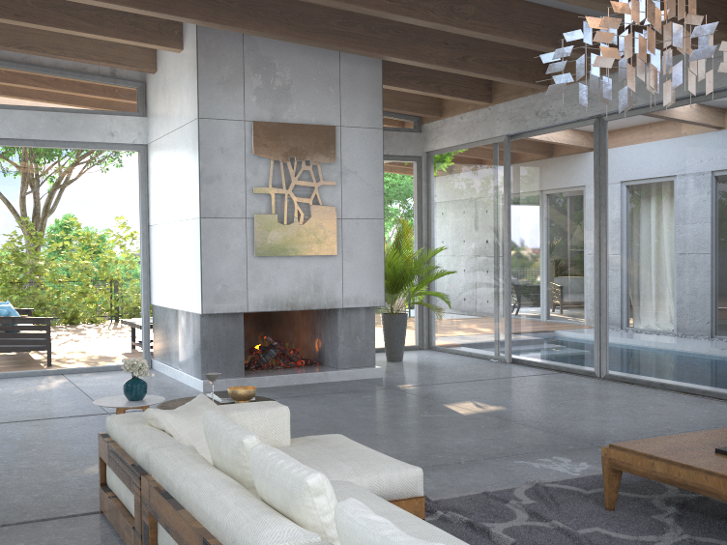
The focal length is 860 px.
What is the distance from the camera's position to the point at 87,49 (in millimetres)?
9316

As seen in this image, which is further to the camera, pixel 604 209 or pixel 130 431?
pixel 604 209

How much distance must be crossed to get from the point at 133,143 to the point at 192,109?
6.32ft

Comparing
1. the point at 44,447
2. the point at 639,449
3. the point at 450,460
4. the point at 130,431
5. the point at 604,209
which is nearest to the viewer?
the point at 130,431

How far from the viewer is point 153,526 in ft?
11.4

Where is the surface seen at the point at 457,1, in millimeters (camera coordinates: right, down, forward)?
(817, -2358, 7523)

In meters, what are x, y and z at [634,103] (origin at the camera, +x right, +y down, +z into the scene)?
(2.63, -1.63, 8.43)

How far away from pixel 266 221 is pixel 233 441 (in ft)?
18.2

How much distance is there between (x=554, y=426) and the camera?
659 centimetres

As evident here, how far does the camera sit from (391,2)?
7.22 m

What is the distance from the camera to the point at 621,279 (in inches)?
348

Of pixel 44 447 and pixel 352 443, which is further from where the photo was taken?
pixel 44 447

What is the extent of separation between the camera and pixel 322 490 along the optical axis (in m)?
2.59

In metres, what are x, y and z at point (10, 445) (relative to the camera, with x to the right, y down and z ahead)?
(-2.52, 1.24, 6.02)

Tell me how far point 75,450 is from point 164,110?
15.3 feet

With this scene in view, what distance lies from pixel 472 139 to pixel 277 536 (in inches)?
351

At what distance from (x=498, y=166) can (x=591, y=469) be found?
18.9ft

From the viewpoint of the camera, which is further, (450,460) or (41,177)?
(41,177)

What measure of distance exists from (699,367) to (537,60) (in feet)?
12.1

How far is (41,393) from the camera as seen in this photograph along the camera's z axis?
8.34 meters

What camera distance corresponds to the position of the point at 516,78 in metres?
9.28

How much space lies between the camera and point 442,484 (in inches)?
195

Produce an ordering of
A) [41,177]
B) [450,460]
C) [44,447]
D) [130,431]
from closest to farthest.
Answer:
[130,431] → [450,460] → [44,447] → [41,177]
